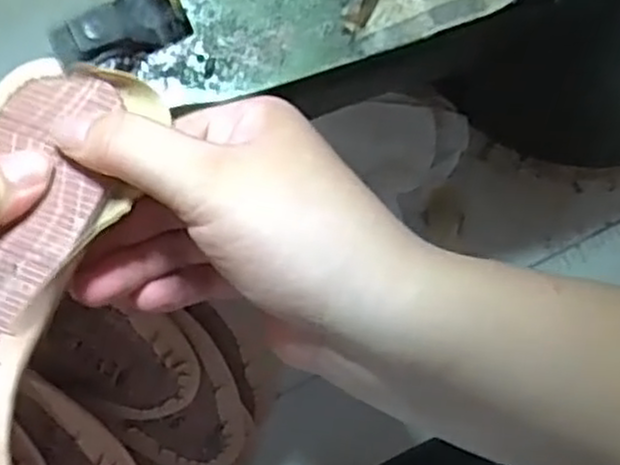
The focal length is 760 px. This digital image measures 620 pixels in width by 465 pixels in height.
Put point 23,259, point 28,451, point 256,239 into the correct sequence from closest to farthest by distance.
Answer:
point 256,239 → point 23,259 → point 28,451

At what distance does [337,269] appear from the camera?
0.22m

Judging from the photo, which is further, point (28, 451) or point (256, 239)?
point (28, 451)

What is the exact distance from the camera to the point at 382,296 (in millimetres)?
223

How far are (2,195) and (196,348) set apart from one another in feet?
0.57

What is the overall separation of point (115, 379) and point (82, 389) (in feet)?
0.06

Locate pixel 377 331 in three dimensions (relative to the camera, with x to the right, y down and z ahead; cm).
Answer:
(1.9, 2.9, 22.3)

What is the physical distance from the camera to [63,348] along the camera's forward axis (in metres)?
0.38

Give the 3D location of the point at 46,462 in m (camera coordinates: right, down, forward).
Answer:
(-0.132, 0.115, 0.366)

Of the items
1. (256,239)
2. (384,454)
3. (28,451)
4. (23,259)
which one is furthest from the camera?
(384,454)

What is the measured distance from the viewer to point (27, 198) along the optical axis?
0.821ft

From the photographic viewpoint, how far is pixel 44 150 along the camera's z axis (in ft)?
0.85

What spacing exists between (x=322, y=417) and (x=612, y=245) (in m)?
0.20

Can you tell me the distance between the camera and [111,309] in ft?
1.26

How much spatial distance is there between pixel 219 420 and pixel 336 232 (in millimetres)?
217

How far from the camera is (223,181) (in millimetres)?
231

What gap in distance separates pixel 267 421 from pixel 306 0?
0.25 m

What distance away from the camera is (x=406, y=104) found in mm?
449

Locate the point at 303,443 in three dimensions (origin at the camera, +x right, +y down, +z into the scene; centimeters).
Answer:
(-0.4, 12.2, 43.2)

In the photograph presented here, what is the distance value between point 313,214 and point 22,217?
0.330ft

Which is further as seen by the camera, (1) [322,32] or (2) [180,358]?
(2) [180,358]

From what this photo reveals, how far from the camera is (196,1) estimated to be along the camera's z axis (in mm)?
277

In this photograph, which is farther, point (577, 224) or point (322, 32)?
point (577, 224)
